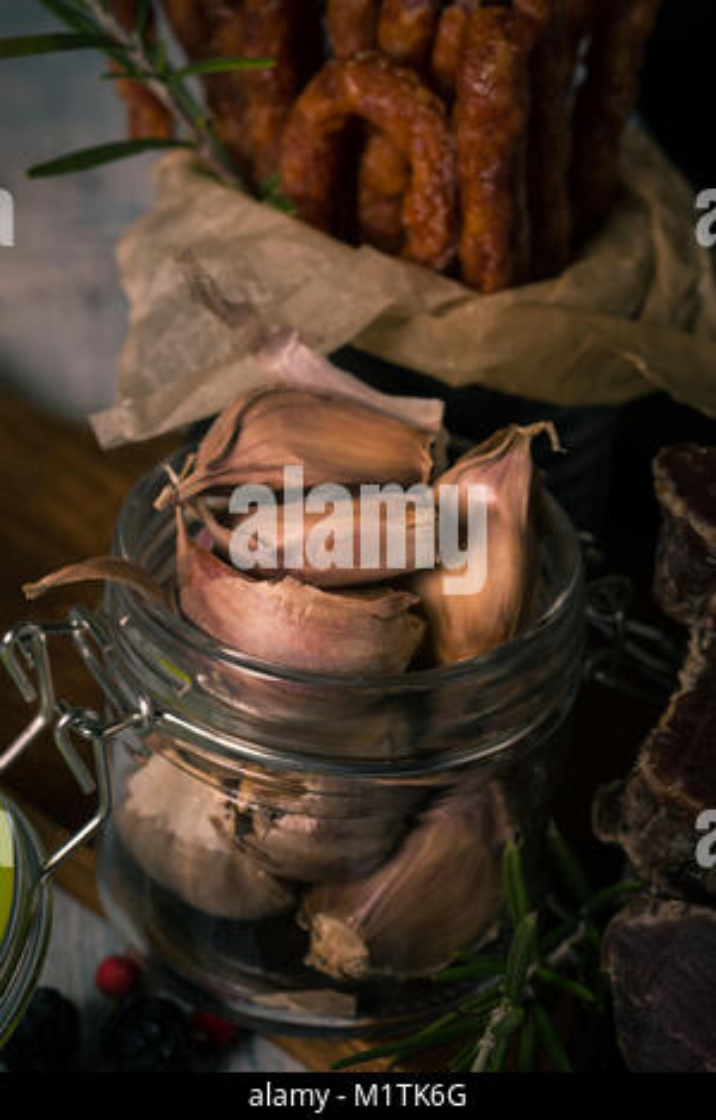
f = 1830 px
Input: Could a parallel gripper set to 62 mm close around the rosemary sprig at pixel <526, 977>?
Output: Yes.
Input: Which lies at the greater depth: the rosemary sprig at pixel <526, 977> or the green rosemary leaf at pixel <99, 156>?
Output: The green rosemary leaf.
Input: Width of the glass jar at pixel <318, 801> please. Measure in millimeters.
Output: Approximately 72 mm.
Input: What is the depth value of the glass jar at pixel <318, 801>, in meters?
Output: Approximately 0.282 m.
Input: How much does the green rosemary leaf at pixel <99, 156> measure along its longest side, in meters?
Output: Approximately 0.031 m.
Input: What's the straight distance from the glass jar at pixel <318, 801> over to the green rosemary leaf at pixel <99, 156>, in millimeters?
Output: Approximately 141 mm.
